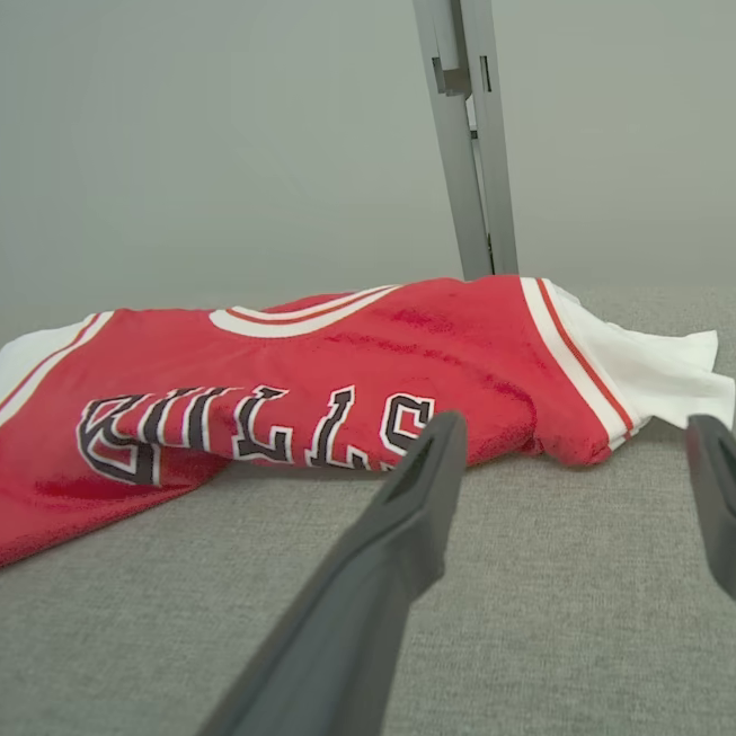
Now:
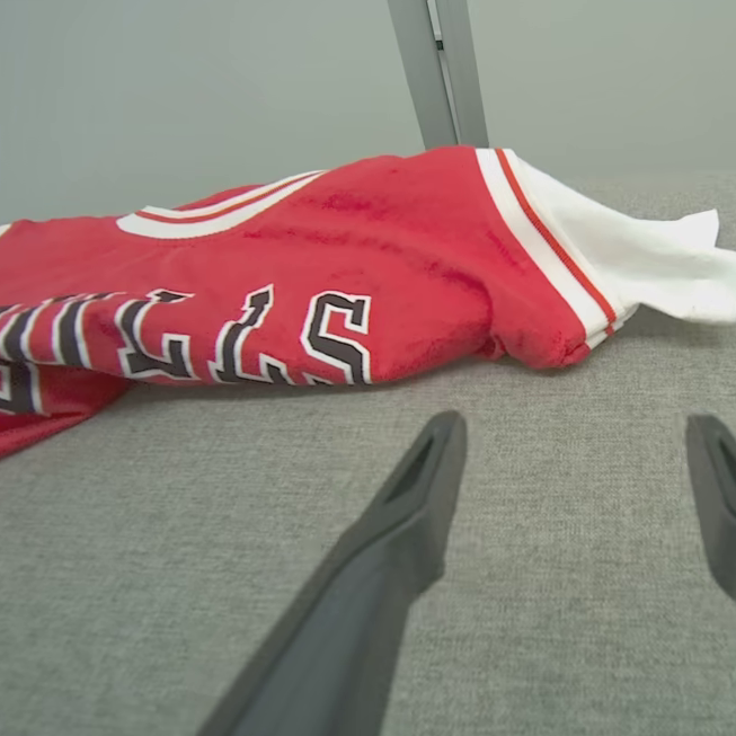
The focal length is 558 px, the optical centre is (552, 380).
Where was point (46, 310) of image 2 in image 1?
[176, 402]
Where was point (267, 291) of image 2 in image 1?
[349, 390]
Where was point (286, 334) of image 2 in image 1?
[369, 429]
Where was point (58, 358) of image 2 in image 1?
[184, 443]
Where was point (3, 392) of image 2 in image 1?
[131, 467]
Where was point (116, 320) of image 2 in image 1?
[235, 414]
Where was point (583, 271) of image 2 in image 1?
[607, 386]
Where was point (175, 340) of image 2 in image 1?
[280, 432]
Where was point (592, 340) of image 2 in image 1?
[613, 444]
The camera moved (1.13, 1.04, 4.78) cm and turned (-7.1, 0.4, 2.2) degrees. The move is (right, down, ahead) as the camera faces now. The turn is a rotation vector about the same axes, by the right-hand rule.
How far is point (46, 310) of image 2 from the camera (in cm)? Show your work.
Match in image 1: (176, 402)
Lens distortion: too large to triangulate
Depth ~ 18.3 cm
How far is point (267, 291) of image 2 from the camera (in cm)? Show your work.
Match in image 1: (349, 390)
Lens distortion: small
Without the rotation = (349, 390) rotated by (7.1, -0.4, -2.2) degrees = (343, 329)
Disparity in x = 343 - 267 = 76 px
Pixels from centre = 343 - 552 = -209 px
Depth = (focal length * move right - pixels from centre * move ahead) / disparity = (558 * 1.13 - (-209) * 4.78) / 76 = (630.54 - (-999.02)) / 76 = 1629.56 / 76 = 21.4 cm
